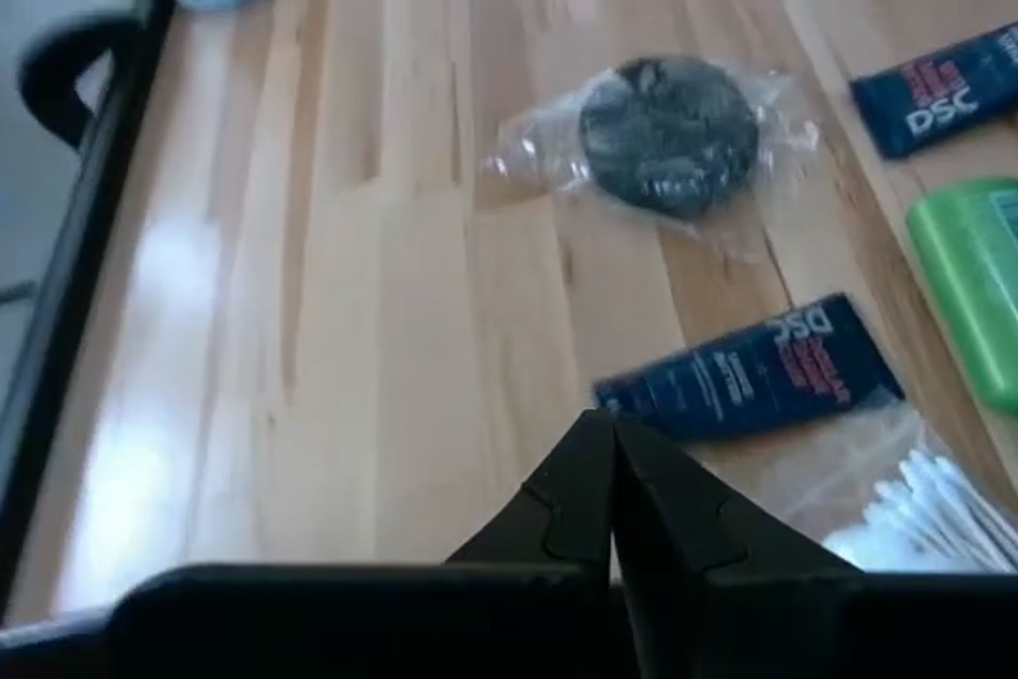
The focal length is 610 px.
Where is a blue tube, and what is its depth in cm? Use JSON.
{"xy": [790, 370], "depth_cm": 21.1}
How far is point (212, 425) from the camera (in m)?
0.288
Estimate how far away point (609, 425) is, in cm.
9.9
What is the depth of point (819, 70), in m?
0.278
